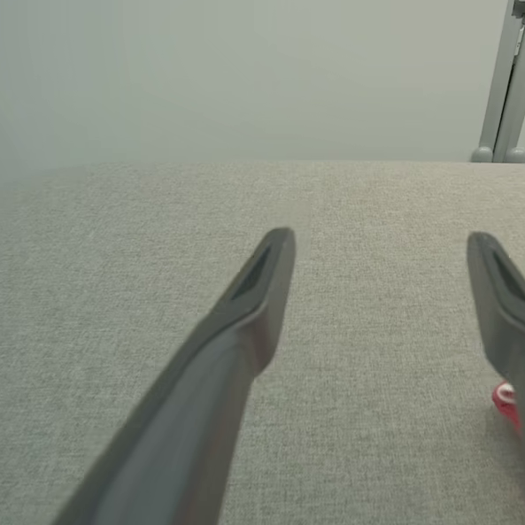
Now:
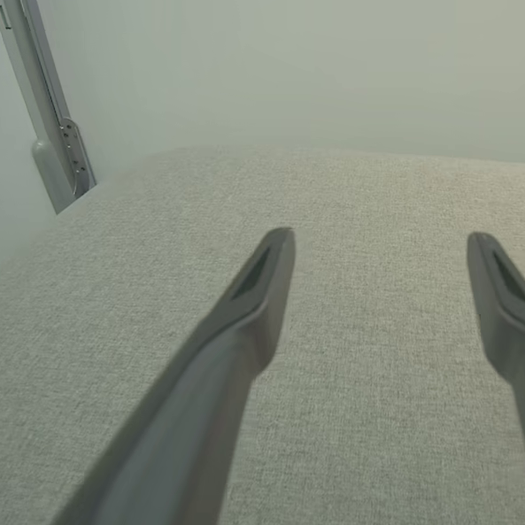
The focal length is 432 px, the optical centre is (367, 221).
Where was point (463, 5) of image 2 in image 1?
out of view
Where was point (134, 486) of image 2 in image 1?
on the gripper
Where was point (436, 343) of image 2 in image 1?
[338, 414]
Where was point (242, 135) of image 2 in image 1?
[142, 145]
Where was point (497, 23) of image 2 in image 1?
[410, 11]
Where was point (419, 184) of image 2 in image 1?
[326, 198]
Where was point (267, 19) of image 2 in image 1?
[156, 12]
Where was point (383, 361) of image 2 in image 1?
[269, 449]
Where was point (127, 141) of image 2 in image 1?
[7, 159]
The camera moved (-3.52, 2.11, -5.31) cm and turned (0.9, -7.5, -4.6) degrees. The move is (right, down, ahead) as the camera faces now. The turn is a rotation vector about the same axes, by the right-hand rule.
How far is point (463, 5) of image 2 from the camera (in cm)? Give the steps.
Match in image 1: out of view, so can't triangulate
Estimated depth ≈ 71.0 cm
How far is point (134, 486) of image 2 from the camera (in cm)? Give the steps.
Match in image 1: it moves with the camera, so can't triangulate
Estimated depth ≈ 5.3 cm
